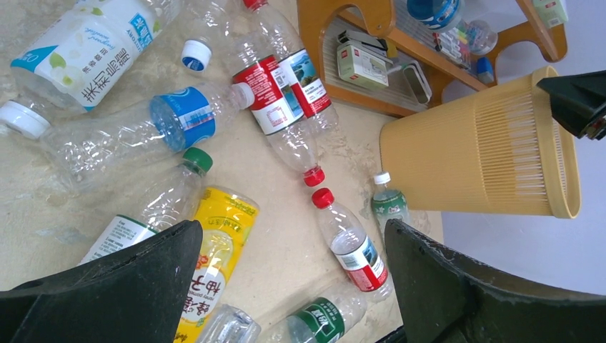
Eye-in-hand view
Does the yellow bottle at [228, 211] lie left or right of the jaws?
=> left
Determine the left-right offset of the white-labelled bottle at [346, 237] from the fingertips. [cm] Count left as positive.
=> -6.8
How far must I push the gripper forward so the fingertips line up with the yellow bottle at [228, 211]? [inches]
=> 4.3
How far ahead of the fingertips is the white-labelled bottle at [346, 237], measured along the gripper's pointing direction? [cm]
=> 16.6
